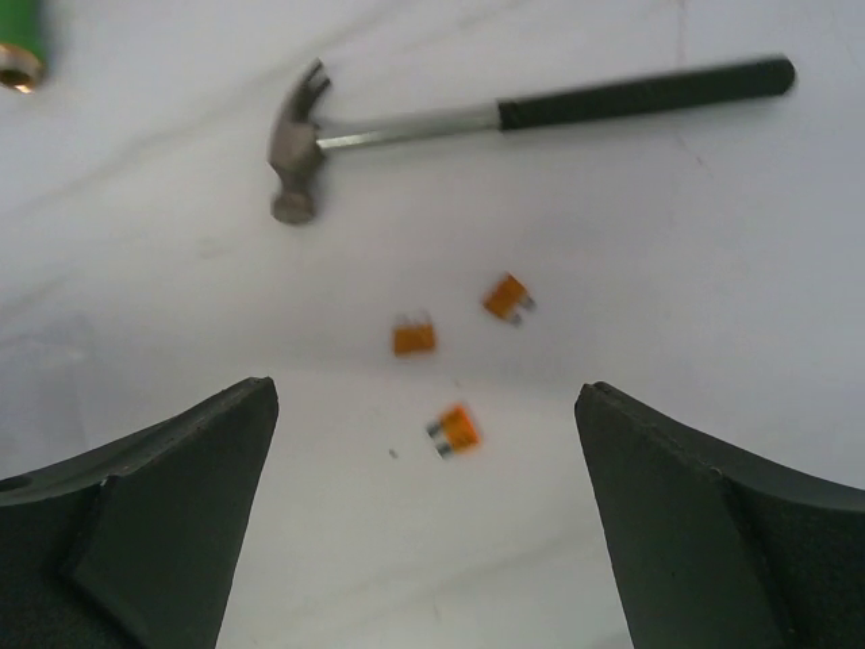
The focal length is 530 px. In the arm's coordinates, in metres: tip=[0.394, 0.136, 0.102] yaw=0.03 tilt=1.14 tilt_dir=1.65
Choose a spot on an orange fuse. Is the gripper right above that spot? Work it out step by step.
Orange fuse: pixel (508, 296)
Where the gripper would land: (445, 420)
Offset right in the picture ≈ 0.029 m
Offset up in the picture ≈ 0.055 m
Picture right, in the arm's axes = (cos(yaw), sin(yaw)) = (cos(0.03), sin(0.03)) = (1.000, 0.030)
Picture up, in the arm's axes = (-sin(yaw), cos(yaw)) = (-0.030, 1.000)
Move = offset right · picture right + offset up · picture up = 0.029 · (1.000, 0.030) + 0.055 · (-0.030, 1.000) = (0.027, 0.056) m
Goal = tip + move = (0.394, 0.136) + (0.027, 0.056) = (0.421, 0.192) m
Length of the move = √(0.027² + 0.056²) = 0.062 m
Lined up (within 0.02 m)? 0.062 ≥ 0.02, so no
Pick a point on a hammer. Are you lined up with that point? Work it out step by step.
Hammer: pixel (302, 145)
Where the gripper would land: (445, 420)
Offset right in the picture ≈ -0.065 m
Offset up in the picture ≈ 0.127 m
Picture right, in the arm's axes = (cos(yaw), sin(yaw)) = (cos(0.03), sin(0.03)) = (1.000, 0.030)
Picture up, in the arm's axes = (-sin(yaw), cos(yaw)) = (-0.030, 1.000)
Move = offset right · picture right + offset up · picture up = -0.065 · (1.000, 0.030) + 0.127 · (-0.030, 1.000) = (-0.069, 0.125) m
Goal = tip + move = (0.394, 0.136) + (-0.069, 0.125) = (0.325, 0.261) m
Length of the move = √((-0.069)² + 0.125²) = 0.143 m
Lined up (within 0.02 m)? 0.143 ≥ 0.02, so no
